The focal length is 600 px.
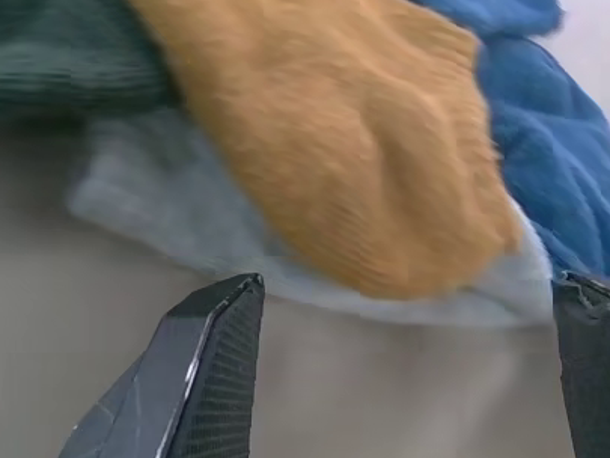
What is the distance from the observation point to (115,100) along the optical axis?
0.104 metres

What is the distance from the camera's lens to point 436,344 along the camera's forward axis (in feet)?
0.509

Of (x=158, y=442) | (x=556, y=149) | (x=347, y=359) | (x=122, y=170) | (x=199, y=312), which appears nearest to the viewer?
(x=158, y=442)

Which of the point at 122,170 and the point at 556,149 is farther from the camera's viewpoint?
the point at 556,149

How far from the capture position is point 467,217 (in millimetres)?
119

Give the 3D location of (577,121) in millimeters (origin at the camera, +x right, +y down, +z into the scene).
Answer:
(101, -40, 211)

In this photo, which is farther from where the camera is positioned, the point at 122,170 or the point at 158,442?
the point at 122,170

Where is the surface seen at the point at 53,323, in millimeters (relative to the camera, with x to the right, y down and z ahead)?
(-42, 16, 102)

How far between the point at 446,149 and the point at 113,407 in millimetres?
83

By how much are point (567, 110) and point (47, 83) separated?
183mm

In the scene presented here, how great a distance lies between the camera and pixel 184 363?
0.072 metres

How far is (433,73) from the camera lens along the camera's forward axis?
0.140m

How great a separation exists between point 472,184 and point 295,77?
0.043m

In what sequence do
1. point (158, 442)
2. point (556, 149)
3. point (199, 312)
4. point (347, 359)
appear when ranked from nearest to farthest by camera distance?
point (158, 442), point (199, 312), point (347, 359), point (556, 149)

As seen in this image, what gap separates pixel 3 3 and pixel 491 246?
100 millimetres

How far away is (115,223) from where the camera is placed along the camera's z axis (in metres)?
0.113

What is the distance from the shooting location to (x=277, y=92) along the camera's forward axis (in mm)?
115

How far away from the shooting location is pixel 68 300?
0.104 metres

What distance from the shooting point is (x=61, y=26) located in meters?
0.100

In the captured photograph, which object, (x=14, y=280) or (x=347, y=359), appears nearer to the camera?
(x=14, y=280)

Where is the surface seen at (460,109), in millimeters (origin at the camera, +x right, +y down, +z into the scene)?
(36, -28, 135)

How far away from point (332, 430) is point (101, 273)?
5.8 centimetres
